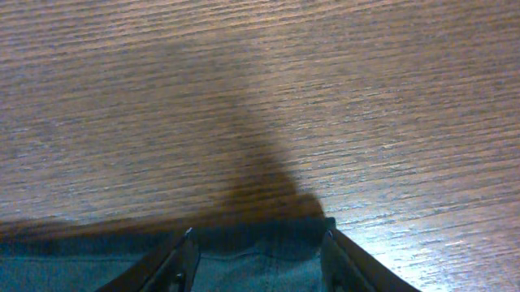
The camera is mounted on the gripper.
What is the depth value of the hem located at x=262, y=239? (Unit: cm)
11
